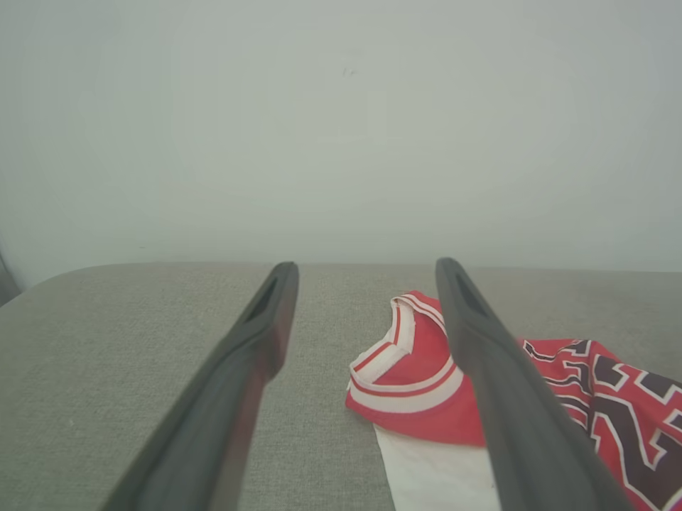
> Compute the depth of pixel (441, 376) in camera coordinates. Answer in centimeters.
About 26.6 centimeters
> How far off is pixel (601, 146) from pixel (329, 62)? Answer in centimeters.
About 50.9 centimeters
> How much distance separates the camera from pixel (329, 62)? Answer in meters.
About 0.540 meters
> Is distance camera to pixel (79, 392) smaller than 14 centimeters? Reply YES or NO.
NO
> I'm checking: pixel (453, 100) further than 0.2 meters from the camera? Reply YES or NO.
YES
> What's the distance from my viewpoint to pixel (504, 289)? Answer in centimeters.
About 43.2 centimeters
